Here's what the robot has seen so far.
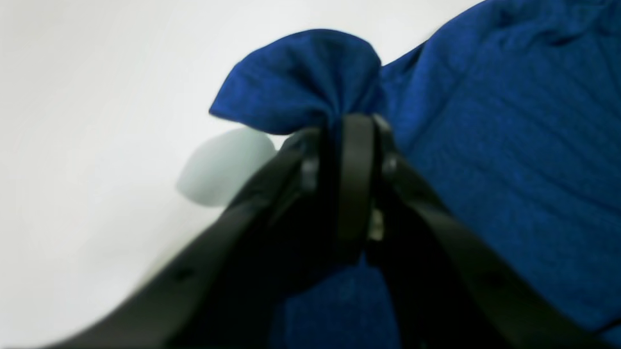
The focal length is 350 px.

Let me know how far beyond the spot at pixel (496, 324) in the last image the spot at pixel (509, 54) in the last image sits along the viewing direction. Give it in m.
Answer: Approximately 0.176m.
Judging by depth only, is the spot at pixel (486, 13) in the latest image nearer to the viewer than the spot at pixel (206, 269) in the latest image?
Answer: No.
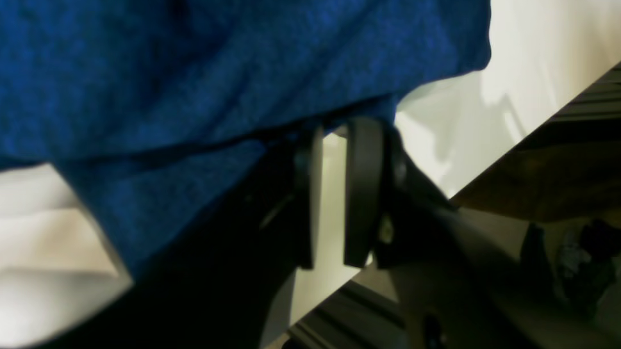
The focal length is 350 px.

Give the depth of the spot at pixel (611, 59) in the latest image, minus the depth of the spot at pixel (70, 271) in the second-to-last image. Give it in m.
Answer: 0.116m.
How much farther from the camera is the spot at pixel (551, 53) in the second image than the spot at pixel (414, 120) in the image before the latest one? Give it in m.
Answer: 0.035m.
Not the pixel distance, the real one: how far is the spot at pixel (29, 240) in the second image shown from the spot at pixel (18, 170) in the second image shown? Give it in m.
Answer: Approximately 0.021m.
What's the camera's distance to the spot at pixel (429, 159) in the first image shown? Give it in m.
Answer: Approximately 0.195m.
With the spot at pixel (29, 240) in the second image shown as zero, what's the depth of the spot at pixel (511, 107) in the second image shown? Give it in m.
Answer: Approximately 0.104m.
